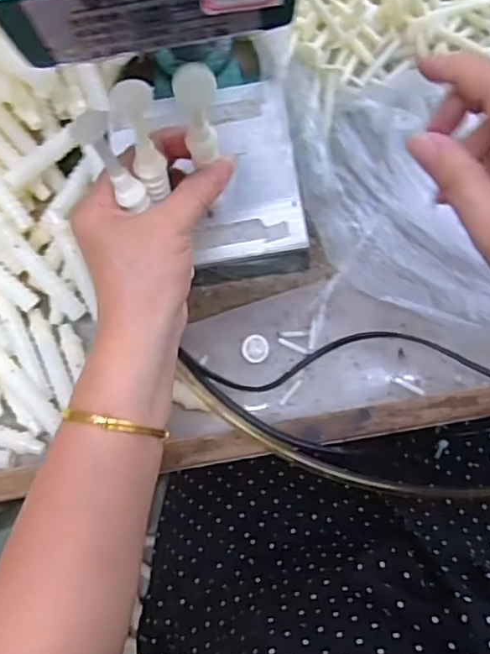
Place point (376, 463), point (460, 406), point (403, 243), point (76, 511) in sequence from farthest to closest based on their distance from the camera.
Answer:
point (376, 463), point (403, 243), point (460, 406), point (76, 511)

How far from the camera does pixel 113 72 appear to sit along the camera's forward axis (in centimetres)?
43.3

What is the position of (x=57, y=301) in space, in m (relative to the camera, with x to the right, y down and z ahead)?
(-0.132, -0.018, 0.432)

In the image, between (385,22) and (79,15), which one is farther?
(385,22)

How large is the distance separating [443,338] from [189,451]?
0.625 feet

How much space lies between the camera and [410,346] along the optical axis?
1.385 feet

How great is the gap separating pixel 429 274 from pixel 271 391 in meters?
0.14

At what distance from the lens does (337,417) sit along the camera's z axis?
394 millimetres

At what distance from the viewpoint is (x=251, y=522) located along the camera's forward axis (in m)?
0.48

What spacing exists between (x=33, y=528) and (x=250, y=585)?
0.19 meters

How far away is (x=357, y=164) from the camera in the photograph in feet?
1.45

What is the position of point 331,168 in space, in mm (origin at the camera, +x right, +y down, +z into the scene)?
(62, -114, 443)

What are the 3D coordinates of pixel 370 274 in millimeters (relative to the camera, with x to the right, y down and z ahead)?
(89, -37, 430)

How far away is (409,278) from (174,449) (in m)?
0.20

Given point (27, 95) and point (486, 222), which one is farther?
point (27, 95)

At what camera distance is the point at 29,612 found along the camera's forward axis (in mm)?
291

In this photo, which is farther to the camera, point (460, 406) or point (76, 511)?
point (460, 406)

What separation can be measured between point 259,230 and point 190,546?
0.861 ft

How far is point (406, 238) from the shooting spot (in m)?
0.44

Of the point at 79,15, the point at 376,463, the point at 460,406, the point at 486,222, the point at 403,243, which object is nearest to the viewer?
the point at 79,15

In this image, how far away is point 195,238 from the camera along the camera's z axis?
398mm

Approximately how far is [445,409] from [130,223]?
228 mm

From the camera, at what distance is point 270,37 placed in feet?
1.33
